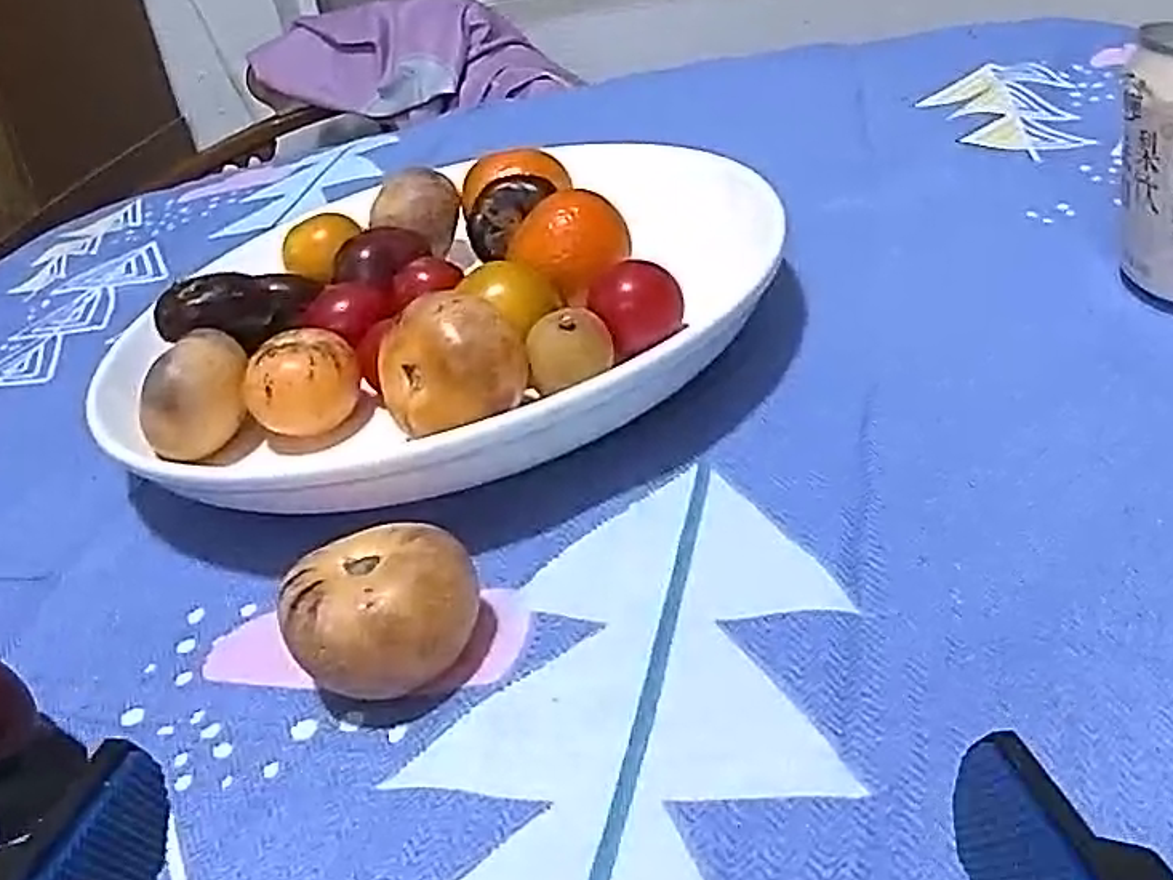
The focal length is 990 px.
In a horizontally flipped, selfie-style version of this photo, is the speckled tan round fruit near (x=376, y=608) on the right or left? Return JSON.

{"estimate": "right"}

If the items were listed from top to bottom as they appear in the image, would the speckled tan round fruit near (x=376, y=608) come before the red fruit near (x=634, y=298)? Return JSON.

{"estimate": "no"}

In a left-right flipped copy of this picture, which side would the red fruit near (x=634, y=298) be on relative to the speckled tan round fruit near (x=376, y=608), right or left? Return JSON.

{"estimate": "left"}

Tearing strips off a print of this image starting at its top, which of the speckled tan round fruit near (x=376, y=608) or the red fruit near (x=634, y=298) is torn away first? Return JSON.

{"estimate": "the red fruit"}

